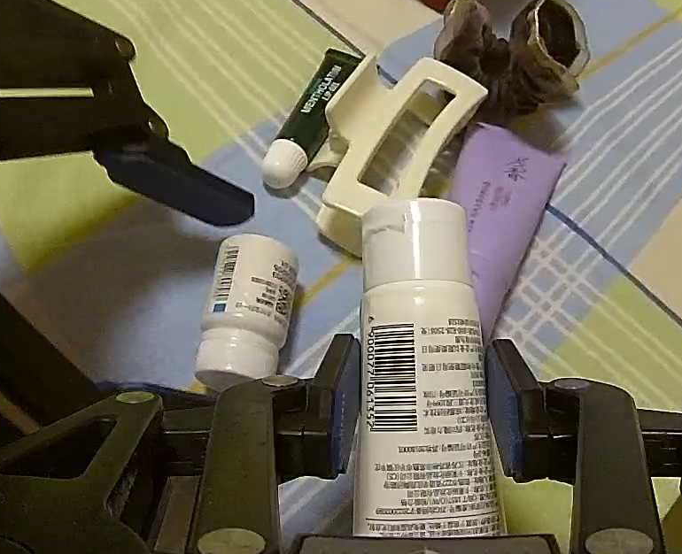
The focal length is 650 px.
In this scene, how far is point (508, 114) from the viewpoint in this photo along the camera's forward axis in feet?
0.882

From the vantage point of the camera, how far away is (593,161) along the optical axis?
27.1 cm

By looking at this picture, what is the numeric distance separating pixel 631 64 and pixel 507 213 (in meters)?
0.143

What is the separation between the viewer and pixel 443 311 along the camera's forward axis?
5.66 inches

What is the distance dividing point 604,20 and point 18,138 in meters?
0.297

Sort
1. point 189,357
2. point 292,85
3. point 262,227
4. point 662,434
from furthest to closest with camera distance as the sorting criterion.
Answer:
point 292,85
point 262,227
point 189,357
point 662,434

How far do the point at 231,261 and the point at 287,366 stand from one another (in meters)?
0.039

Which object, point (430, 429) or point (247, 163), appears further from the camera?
point (247, 163)

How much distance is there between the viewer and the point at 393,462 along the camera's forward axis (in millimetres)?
134

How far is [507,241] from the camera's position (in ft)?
0.724

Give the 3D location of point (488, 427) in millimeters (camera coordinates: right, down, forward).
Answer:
(31, 33, 138)

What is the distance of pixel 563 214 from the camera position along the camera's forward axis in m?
0.257

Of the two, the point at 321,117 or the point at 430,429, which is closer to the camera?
the point at 430,429

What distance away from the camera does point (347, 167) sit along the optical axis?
0.227 metres

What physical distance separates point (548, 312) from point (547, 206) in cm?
4.4

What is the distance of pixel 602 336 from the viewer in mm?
233

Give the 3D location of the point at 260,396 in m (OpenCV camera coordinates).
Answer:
(-0.013, 0.019, 0.103)

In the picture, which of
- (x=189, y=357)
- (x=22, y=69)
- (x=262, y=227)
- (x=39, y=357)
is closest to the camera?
(x=39, y=357)

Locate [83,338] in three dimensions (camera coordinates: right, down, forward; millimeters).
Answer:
(-88, 22, 214)

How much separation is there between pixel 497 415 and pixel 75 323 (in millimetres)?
151

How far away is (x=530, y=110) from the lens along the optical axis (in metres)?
0.264

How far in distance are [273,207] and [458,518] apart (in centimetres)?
14.8

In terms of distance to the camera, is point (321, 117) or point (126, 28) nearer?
point (321, 117)
